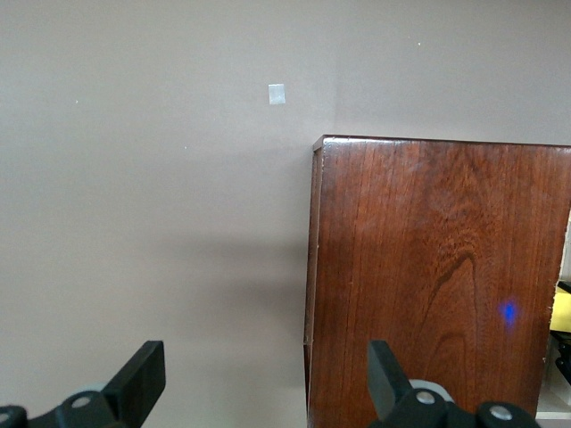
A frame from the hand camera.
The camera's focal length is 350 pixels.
Input: How far would my fingertips travel in a straight line to get to the glossy mahogany-coloured wooden box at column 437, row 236, in cm? Reply in plain English.
Output: Straight-line range from the fingertips to the glossy mahogany-coloured wooden box: 25.4 cm.
